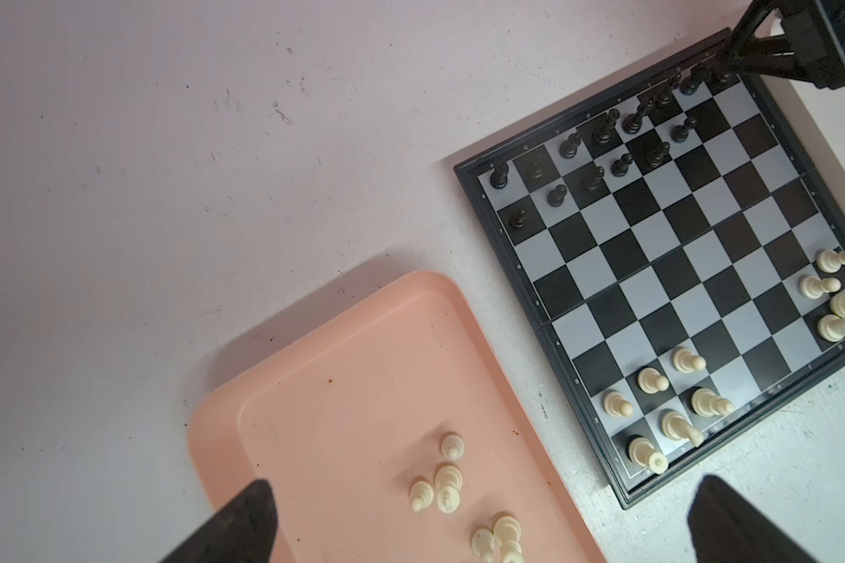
Q: Scanning this image right to left, as in Arabic, would you reach the board seen at 670,257 after or before the centre?
A: Before
Q: On which side should I place a label so it sits over the board seen at 670,257, left or right?
A: Right
